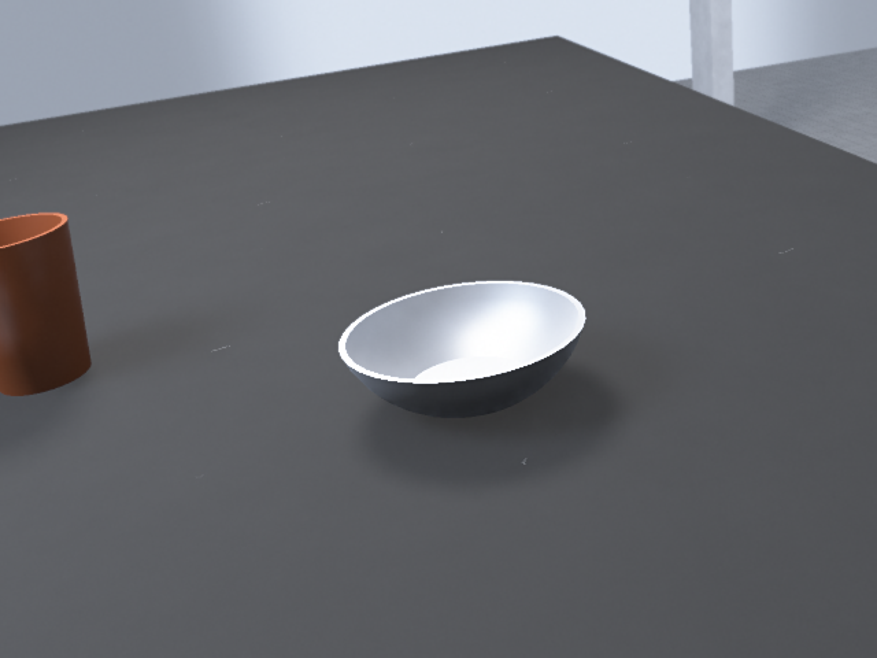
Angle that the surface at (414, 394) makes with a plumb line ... 26°
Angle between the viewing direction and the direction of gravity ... 67°
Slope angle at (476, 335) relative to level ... 43°
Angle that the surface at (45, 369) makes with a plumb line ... 7°
